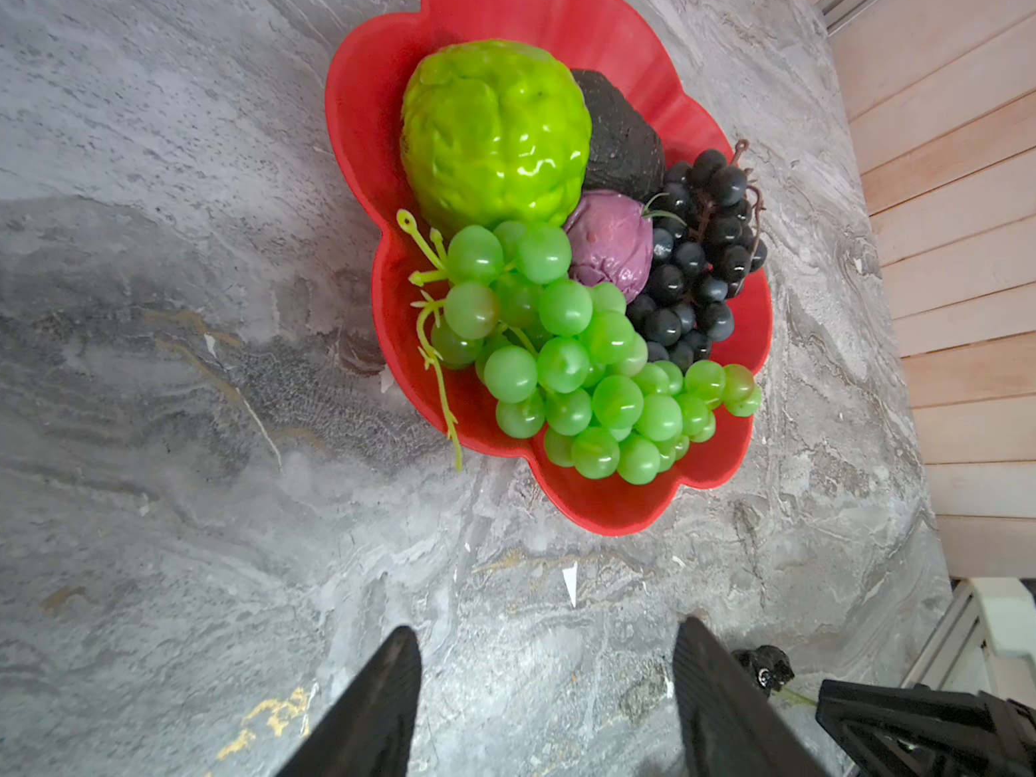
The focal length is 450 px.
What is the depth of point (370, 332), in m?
0.19
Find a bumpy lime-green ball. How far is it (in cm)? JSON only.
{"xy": [495, 147], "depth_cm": 15.4}
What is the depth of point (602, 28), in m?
0.24
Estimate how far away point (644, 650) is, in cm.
25.1
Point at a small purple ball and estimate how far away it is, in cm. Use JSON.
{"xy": [610, 230], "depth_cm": 20.6}
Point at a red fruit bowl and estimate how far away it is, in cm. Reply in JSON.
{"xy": [583, 24], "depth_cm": 23.0}
